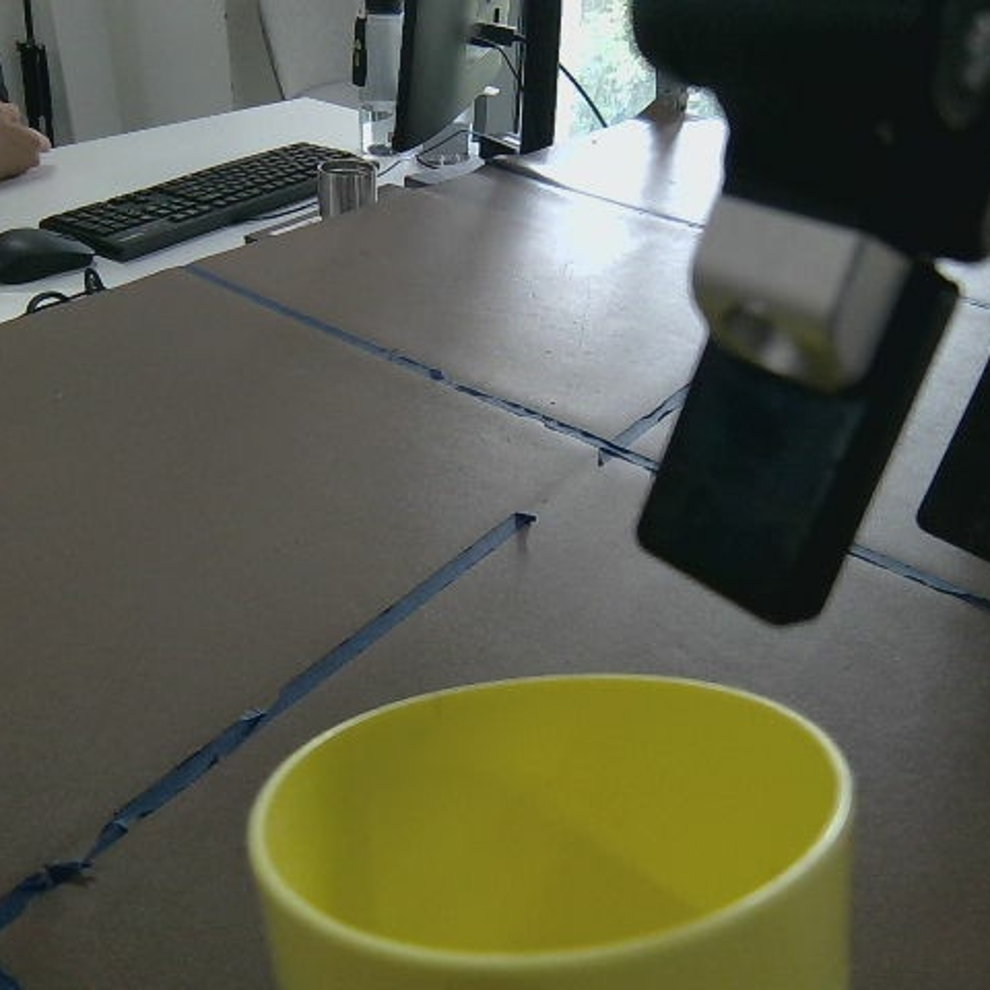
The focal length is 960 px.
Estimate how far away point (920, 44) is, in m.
0.07
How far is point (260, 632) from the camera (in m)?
0.42
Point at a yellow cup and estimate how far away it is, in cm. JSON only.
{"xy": [553, 846], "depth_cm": 16.4}
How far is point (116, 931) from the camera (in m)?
0.30
